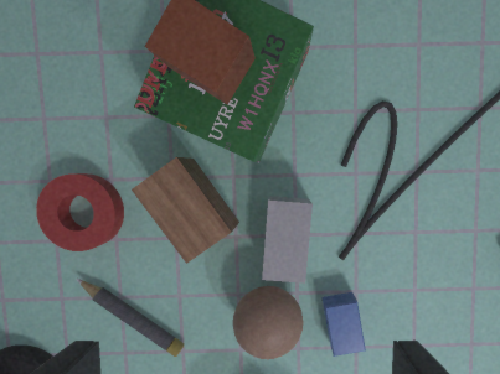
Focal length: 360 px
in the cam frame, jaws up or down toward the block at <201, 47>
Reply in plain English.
In image space, the end effector points at the block at <201, 47> after moving up.
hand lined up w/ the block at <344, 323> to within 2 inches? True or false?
False
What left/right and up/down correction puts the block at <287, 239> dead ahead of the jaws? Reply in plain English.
To aim the arm at the block at <287, 239>, jog it 0.6 inches right and 0.1 inches up.
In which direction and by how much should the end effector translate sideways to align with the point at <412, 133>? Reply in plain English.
The left/right gap between the gripper fingers and the point at <412, 133> measures 5.1 inches right.
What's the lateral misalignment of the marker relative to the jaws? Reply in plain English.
I need to move sideways to line up with the marker, and the move is 4.9 inches left.
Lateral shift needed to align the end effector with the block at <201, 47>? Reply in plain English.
The side offset from the fingertips to the block at <201, 47> works out to 1.4 inches left.
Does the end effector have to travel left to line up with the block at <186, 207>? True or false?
True
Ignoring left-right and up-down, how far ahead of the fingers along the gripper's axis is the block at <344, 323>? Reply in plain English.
The approach depth from the fingertips to the block at <344, 323> is about 8.0 inches.
